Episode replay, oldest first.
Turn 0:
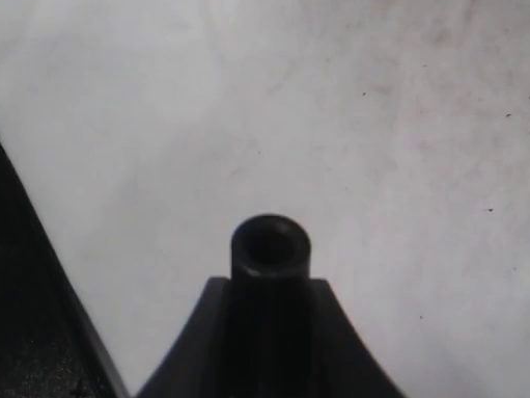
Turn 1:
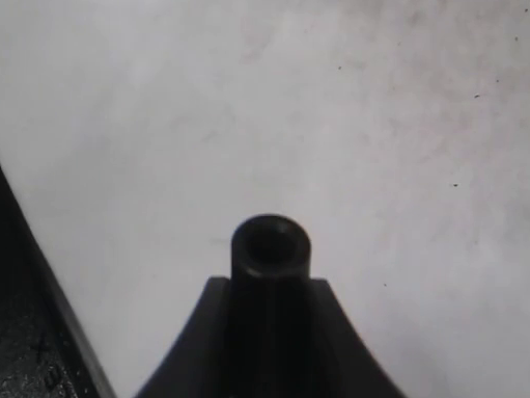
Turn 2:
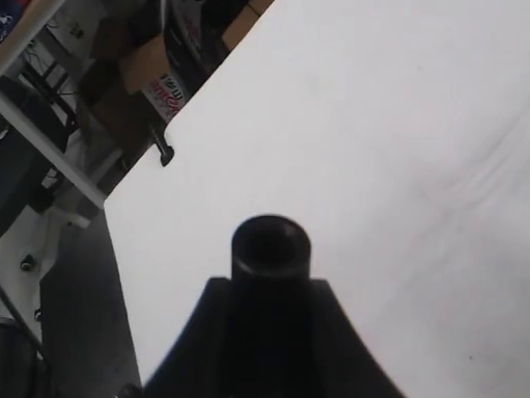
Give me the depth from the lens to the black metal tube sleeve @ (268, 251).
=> 10.3 cm
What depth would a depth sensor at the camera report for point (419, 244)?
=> 31.9 cm
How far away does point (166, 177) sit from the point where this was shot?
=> 53.5 cm
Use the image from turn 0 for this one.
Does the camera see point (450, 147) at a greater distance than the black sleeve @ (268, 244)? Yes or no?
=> yes
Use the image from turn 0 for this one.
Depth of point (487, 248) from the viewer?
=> 22.2 cm
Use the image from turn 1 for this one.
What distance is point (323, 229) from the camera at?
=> 24.9 cm
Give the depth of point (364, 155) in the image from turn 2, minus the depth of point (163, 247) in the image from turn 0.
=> 12.6 cm
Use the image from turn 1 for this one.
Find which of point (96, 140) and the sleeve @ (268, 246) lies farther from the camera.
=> point (96, 140)
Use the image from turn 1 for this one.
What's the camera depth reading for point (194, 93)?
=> 26.1 cm
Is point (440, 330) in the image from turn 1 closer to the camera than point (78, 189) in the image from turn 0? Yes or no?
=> yes
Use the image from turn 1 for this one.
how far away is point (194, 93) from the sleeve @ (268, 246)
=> 17.2 cm
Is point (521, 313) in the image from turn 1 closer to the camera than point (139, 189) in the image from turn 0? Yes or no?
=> yes
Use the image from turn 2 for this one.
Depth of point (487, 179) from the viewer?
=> 31.0 cm
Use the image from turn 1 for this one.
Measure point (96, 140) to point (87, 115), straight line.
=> 1.5 cm
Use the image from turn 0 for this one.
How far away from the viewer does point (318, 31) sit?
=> 25.7 cm
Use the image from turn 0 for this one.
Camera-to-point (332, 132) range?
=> 25.0 cm
